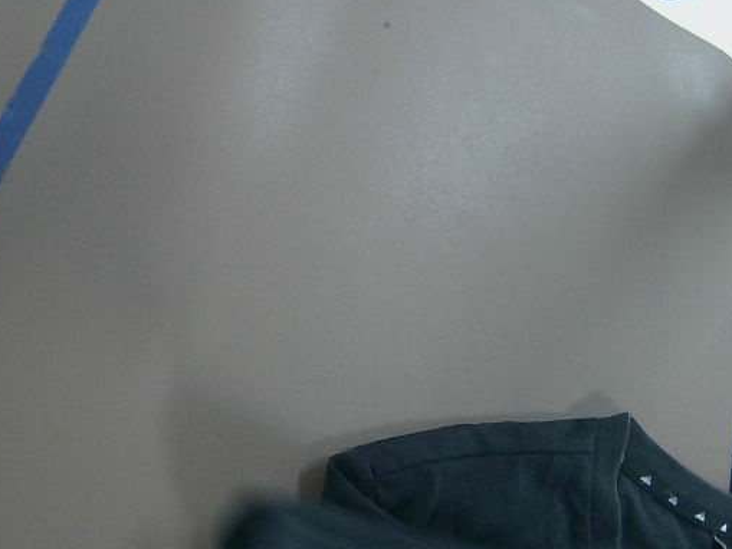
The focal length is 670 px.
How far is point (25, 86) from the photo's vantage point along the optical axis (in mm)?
254

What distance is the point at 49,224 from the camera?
0.248 m

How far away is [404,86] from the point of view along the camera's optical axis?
32.8 centimetres

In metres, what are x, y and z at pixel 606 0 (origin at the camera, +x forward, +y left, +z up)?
(0.402, -0.143, 0.164)

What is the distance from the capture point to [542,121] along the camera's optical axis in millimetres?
362

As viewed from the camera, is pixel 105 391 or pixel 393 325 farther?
pixel 393 325

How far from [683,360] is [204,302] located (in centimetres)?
26.6

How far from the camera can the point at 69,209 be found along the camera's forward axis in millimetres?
252

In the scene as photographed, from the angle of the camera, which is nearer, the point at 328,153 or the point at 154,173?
the point at 154,173

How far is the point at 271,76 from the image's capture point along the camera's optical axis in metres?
0.298

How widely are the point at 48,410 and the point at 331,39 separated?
0.201m

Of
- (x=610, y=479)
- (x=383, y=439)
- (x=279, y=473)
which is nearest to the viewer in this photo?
(x=279, y=473)

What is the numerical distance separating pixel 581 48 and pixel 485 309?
6.81 inches

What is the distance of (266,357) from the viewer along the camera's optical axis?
273 millimetres

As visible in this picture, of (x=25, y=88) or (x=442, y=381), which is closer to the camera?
(x=25, y=88)

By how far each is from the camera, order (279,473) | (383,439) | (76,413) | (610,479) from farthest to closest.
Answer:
1. (610,479)
2. (383,439)
3. (279,473)
4. (76,413)

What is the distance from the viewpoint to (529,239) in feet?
1.122

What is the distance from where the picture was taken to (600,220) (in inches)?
14.39

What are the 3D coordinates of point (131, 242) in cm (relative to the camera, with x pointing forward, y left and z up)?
(26.0, 9.1, 1.2)

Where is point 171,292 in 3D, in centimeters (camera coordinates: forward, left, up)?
(26.2, 7.6, -0.7)

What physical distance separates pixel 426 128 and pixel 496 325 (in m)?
0.102

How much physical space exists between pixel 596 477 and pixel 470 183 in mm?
156

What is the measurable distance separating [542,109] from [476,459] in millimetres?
190
